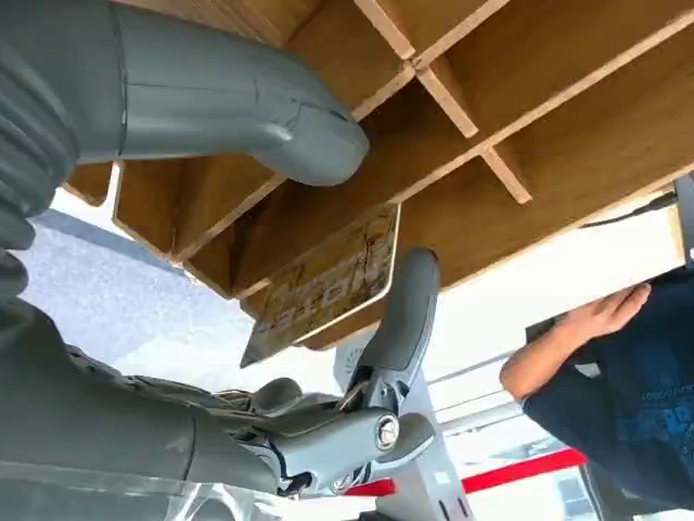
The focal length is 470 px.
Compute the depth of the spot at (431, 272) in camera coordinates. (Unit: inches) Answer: 5.7
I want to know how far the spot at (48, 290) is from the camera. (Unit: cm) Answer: 171.1
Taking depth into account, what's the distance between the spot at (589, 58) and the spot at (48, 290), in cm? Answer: 197.4
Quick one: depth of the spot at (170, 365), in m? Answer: 2.492
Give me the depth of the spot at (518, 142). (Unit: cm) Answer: 15.3
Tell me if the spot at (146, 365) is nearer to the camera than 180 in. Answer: Yes.
